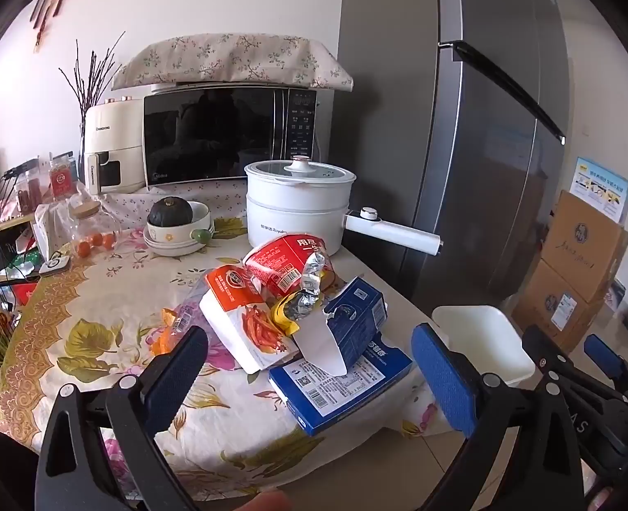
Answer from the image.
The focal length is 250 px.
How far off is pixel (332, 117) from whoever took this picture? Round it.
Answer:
The depth is 0.89 meters.
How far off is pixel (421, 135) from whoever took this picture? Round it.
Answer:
The depth is 0.48 meters.
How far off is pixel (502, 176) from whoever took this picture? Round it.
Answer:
The depth is 0.50 meters.
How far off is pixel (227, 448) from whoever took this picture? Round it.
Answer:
The depth is 0.19 meters.
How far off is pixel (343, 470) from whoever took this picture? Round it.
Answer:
The depth is 0.39 meters.
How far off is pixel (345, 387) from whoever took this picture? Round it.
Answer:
The depth is 0.25 meters.
